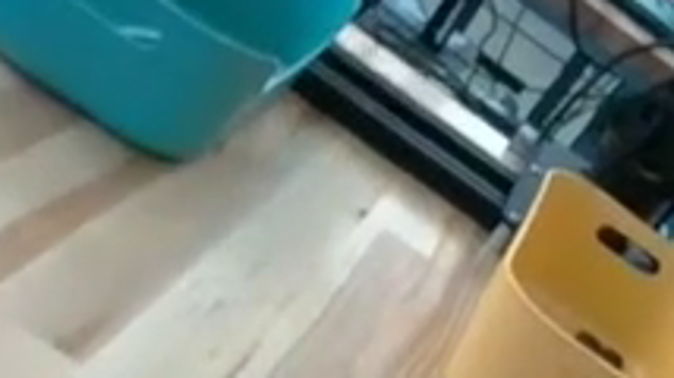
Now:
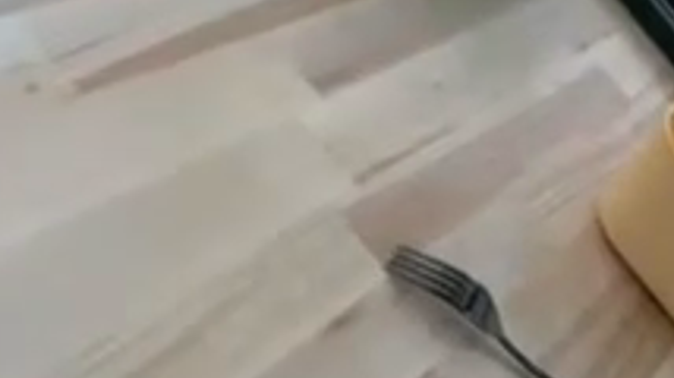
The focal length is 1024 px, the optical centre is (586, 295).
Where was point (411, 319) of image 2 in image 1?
out of view
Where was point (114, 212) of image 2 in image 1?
out of view
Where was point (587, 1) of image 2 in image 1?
[347, 162]
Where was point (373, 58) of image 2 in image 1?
[129, 292]
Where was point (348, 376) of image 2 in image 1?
out of view
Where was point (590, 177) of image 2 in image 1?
[425, 360]
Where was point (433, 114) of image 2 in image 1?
[225, 342]
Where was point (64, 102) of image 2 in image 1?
out of view
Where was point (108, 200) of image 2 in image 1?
out of view
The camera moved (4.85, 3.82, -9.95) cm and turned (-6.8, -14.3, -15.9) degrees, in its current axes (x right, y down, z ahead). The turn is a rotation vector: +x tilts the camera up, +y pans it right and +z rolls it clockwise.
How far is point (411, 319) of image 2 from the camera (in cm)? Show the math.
Same point in image 1: out of view, so can't triangulate
Depth ~ 47.5 cm
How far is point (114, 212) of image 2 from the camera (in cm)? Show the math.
Same point in image 1: out of view, so can't triangulate
Depth ~ 40.0 cm
